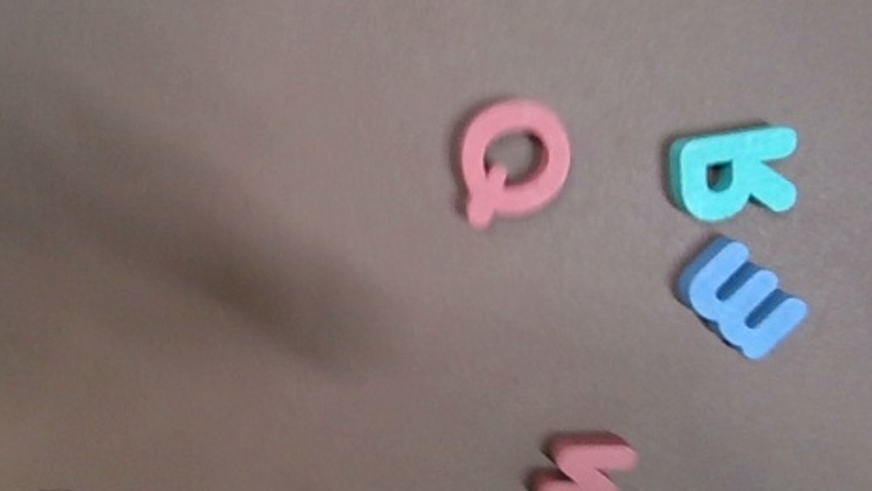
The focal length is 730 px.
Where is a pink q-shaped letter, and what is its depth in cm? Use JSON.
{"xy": [491, 197], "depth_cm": 21.7}
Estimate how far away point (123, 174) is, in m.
0.22
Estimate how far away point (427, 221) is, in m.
0.23
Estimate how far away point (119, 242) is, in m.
0.23
